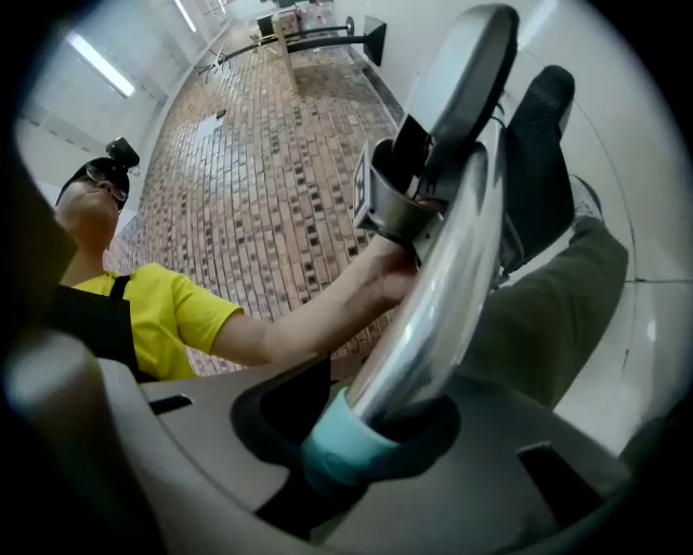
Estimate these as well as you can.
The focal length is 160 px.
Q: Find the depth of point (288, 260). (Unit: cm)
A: 79 centimeters
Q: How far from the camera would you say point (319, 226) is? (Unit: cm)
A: 80 centimeters
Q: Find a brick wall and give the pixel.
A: (271, 163)
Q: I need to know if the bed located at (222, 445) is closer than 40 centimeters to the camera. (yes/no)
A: I don't see the bed anywhere in the frame.
